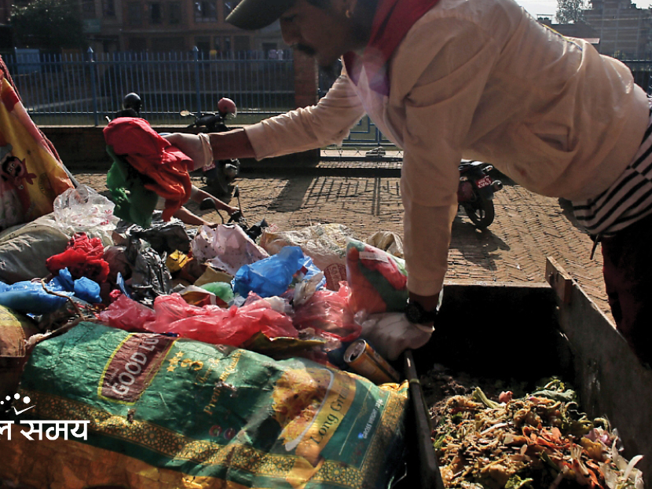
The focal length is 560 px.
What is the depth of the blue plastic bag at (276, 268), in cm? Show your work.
Edge pixels: (233, 292), (310, 257)
Real size ≈ 36.4 cm
Size in pixels = sqrt((310 - 233)^2 + (292 - 257)^2) = 85 px
Depth = focal length * real size / size in pixels = 560 * 36.4 / 85 = 239.8 cm
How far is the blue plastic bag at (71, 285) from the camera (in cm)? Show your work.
Edge pixels: (50, 281), (101, 300)
Real size ≈ 22.0 cm
Size in pixels = sqrt((101 - 50)^2 + (300 - 281)^2) = 54 px
Depth = focal length * real size / size in pixels = 560 * 22.0 / 54 = 228.1 cm
